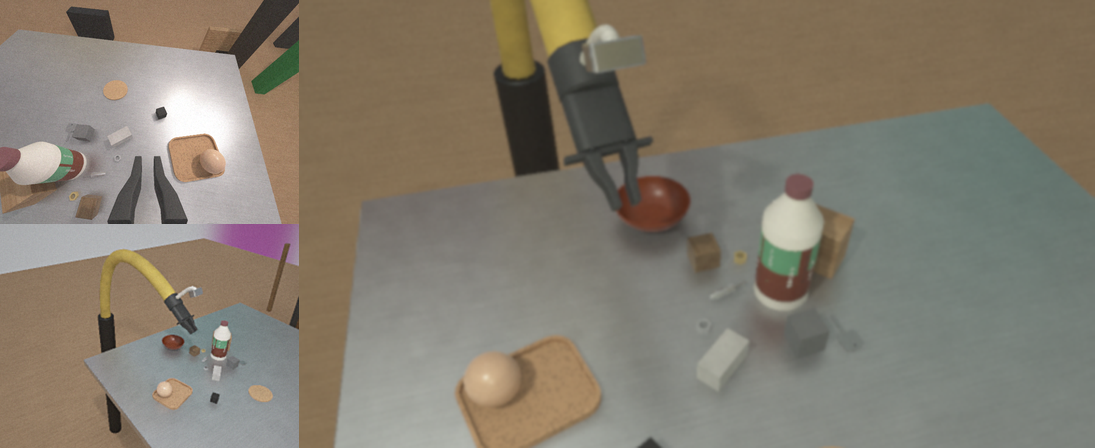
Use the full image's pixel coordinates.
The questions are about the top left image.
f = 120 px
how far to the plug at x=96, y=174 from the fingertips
23.0 cm
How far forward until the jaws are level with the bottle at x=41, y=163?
4.3 cm
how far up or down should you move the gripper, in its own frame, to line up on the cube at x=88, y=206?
down: 17.7 cm
